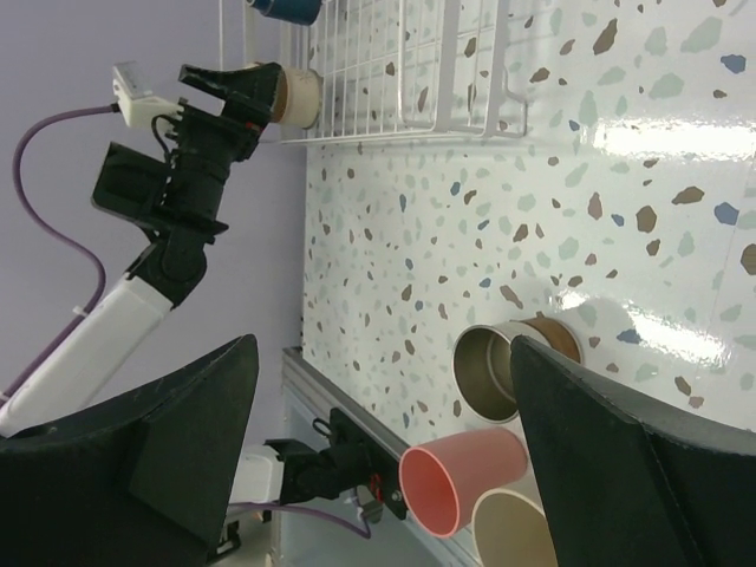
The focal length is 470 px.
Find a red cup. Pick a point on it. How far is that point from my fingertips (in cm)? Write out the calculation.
Where the fingertips would meet: at (382, 346), depth ≈ 14.9 cm
Red cup: at (455, 487), depth ≈ 37.4 cm
Forward = object depth - fingertip depth = 37.4 - 14.9 = 22.5 cm
Right of the fingertips ≈ 5.6 cm
Down from the fingertips ≈ 14.1 cm
Total distance = √(forward² + right² + down²) = √(22.5² + 5.6² + 14.1²) = 27.1 cm
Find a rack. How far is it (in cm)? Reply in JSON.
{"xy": [382, 70], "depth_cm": 56.0}
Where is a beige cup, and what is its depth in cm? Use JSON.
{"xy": [510, 526], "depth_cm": 33.3}
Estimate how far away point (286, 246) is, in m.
0.816
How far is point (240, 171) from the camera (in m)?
0.735
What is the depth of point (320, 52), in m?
0.670
